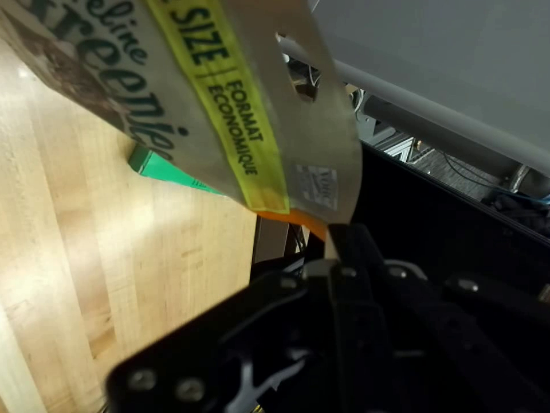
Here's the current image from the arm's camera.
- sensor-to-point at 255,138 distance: 152 millimetres
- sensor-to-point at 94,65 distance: 141 millimetres
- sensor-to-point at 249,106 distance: 142 millimetres
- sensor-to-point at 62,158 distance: 295 millimetres
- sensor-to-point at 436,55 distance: 1106 millimetres
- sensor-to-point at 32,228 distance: 307 millimetres
